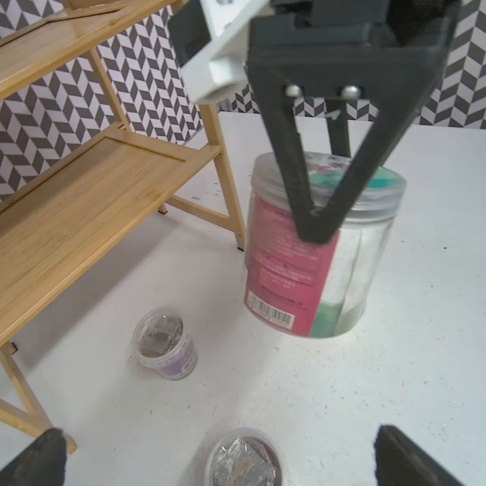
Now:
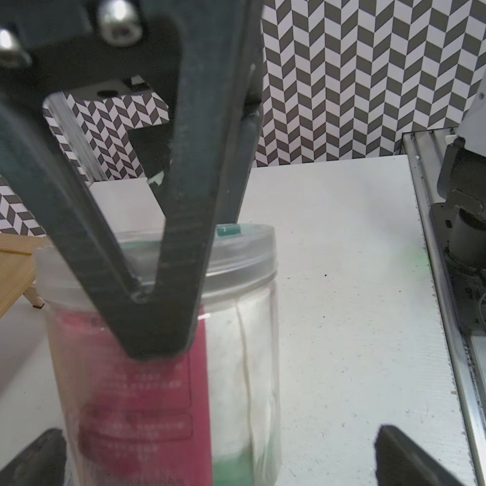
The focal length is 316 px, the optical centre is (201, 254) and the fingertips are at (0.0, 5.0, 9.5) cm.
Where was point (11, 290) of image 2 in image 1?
[170, 186]
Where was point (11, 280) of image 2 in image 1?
[169, 178]
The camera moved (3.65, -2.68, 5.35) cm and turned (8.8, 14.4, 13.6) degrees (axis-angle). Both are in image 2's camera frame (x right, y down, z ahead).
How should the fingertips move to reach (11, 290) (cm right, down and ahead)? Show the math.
In image 1: (170, 186)
Lens distortion: small
Without the rotation = (170, 186) rotated by (-8.8, -14.4, -13.6) degrees = (78, 252)
Disparity in x = 78 − 11 = 67 px
Pixels from centre = 78 − 201 = -123 px
Depth = (focal length × move right − pixels from centre × move ahead) ÷ disparity = (316 × 3.65 − (-123) × 5.35) ÷ 67 = (1153.4 − (-658.05)) ÷ 67 = 1811.45 ÷ 67 = 27.0 cm
Right of the camera ≈ -16.4 cm
Down from the camera ≈ 2.9 cm
Offset = (right, down, depth) − fingertips = (-16.4, 2.9, 27.0) − (0.0, 5.0, 9.5) = (-16.4, -2.1, 17.5) cm
Between the fingers? no
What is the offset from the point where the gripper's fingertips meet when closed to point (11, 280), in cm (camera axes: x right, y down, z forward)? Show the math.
In image 1: (169, 178)
Lens distortion: small
Without the rotation = (169, 178) rotated by (-8.8, -14.4, -13.6) degrees = (75, 244)
Disparity in x = 75 − 11 = 64 px
Pixels from centre = 75 − 201 = -126 px
Depth = (focal length × move right − pixels from centre × move ahead) ÷ disparity = (316 × 3.65 − (-126) × 5.35) ÷ 64 = (1153.4 − (-674.1)) ÷ 64 = 1827.5 ÷ 64 = 28.6 cm
Right of the camera ≈ -17.4 cm
Down from the camera ≈ 2.2 cm
Offset = (right, down, depth) − fingertips = (-17.4, 2.2, 28.6) − (0.0, 5.0, 9.5) = (-17.4, -2.8, 19.1) cm
Between the fingers? no
